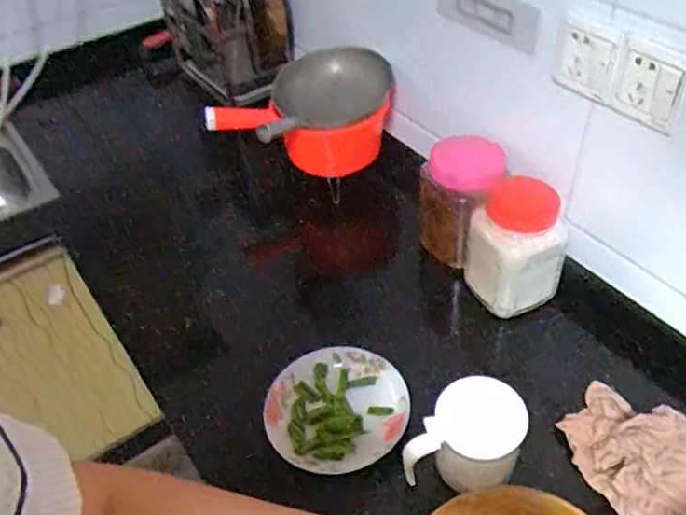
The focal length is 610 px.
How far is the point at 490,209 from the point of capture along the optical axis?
0.82m

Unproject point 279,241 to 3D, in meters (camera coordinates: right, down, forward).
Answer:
(-0.127, -0.032, 1.253)

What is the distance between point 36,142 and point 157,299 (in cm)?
42.4

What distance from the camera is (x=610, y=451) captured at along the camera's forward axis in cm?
66.9

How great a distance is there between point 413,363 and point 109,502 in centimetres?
67.5

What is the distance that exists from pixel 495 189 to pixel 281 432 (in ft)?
1.40

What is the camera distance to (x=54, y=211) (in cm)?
118.9

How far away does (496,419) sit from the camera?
63.8 centimetres

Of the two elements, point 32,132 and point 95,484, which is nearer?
point 95,484

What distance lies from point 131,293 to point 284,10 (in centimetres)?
64.1

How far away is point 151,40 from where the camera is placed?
1.53 m

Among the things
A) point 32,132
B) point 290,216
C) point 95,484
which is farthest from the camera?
point 32,132

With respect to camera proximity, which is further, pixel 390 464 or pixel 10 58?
pixel 10 58

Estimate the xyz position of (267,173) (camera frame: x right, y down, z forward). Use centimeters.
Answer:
(-13.6, -15.2, 113.0)

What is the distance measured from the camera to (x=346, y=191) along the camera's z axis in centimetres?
114.5

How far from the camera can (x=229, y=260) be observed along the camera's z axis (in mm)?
1267

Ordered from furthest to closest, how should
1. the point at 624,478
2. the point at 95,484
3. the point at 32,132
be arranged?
the point at 32,132
the point at 624,478
the point at 95,484

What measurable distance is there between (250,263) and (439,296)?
438 millimetres

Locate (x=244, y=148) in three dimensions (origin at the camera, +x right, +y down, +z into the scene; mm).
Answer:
(-169, -188, 1084)

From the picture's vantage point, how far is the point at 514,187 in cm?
82.4

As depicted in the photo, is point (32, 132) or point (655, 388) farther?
point (32, 132)

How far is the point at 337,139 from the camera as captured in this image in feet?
3.38

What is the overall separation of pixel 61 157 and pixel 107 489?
3.666 feet
